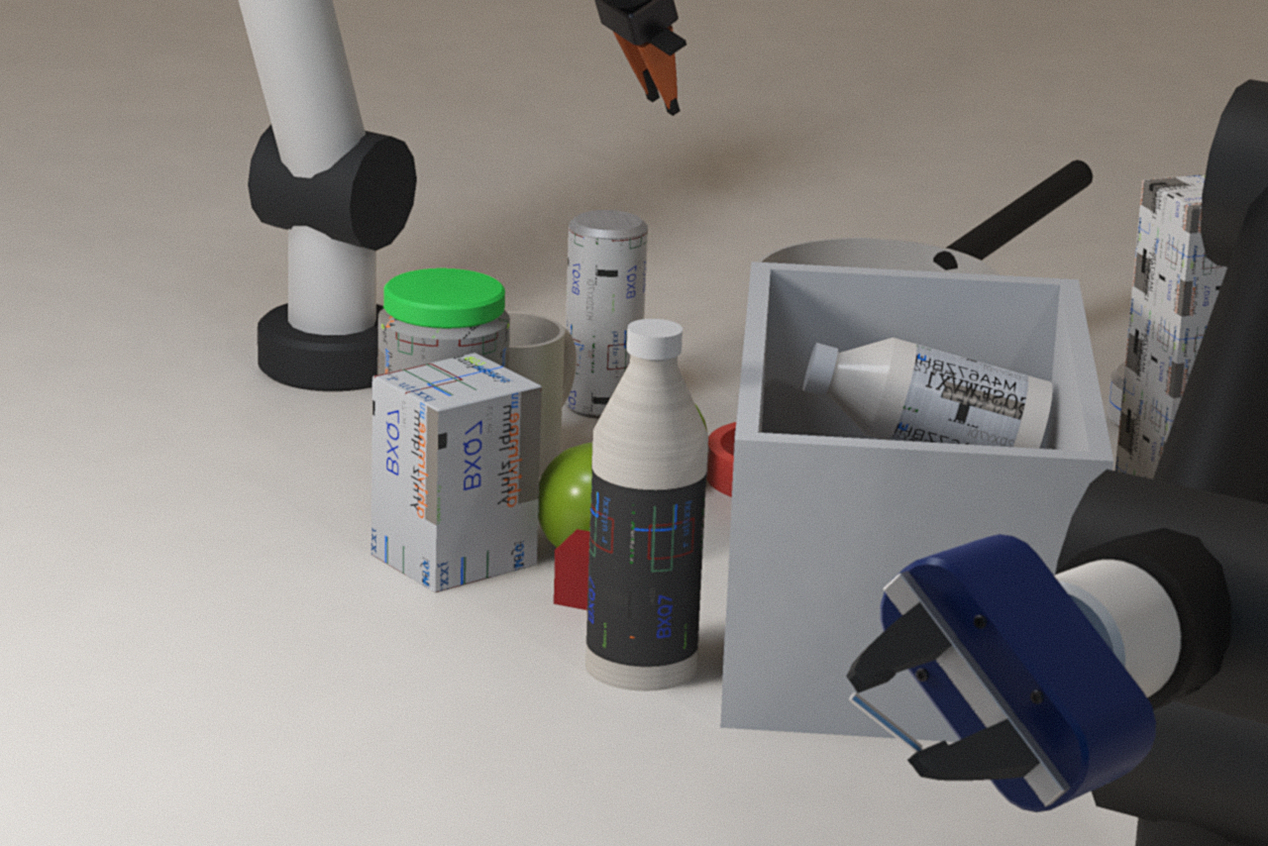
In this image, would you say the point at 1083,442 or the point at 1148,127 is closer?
the point at 1083,442

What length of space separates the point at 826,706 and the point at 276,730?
29.9 cm

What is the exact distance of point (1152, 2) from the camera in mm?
3428

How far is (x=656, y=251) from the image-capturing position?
8.575 feet

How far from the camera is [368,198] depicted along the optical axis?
7.417ft

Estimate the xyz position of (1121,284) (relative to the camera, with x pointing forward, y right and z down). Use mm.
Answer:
(2579, 375, -106)

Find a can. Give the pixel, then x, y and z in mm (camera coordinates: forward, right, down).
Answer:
[603,301], at (2237, -20, -81)

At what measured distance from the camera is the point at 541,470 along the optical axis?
7.123 ft

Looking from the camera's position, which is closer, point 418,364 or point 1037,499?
point 1037,499

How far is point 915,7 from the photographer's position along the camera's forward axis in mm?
3372

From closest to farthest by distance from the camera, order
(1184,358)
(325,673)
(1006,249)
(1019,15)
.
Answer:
(325,673), (1184,358), (1006,249), (1019,15)

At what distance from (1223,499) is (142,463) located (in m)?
0.99

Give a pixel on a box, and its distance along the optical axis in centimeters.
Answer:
(455, 471), 197.3 centimeters

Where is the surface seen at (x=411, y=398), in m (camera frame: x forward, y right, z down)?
(1.971, -0.131, -0.014)

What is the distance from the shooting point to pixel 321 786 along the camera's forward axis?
175.9 centimetres

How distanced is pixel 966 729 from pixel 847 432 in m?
0.87

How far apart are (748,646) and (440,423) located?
0.25 metres

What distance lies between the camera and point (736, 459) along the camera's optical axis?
1.78m

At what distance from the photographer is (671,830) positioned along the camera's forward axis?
1.73m
